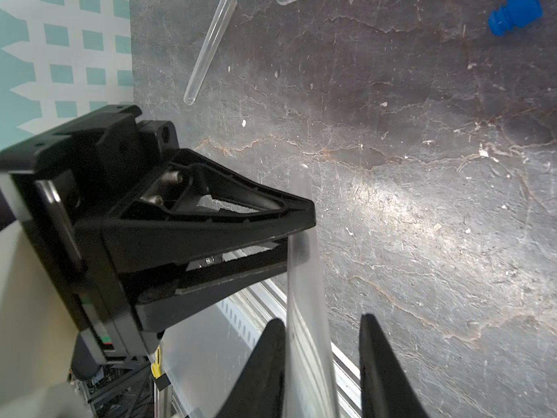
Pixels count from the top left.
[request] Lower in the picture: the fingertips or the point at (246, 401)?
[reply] The point at (246, 401) is lower in the picture.
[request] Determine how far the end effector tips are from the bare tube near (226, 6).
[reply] Close to 31.1 centimetres.
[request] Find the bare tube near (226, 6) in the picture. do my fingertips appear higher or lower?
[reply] In the picture, the fingertips appear lower than the bare tube near (226, 6).
